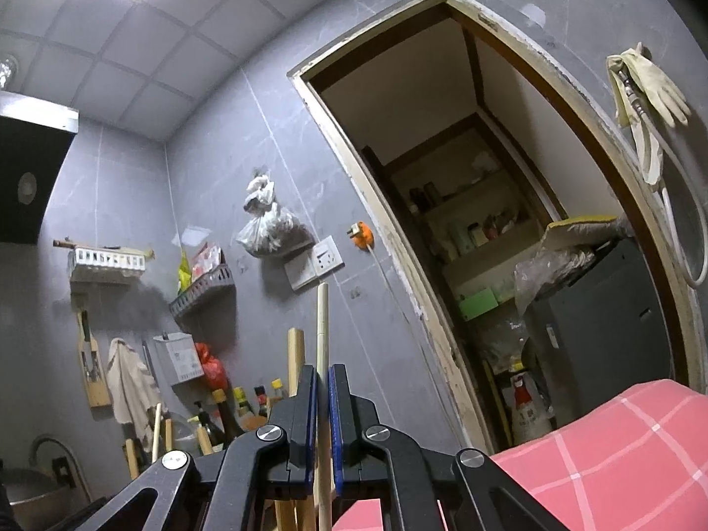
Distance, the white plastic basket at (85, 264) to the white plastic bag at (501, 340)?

About 82 inches apart.

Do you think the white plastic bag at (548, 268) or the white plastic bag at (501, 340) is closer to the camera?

The white plastic bag at (548, 268).

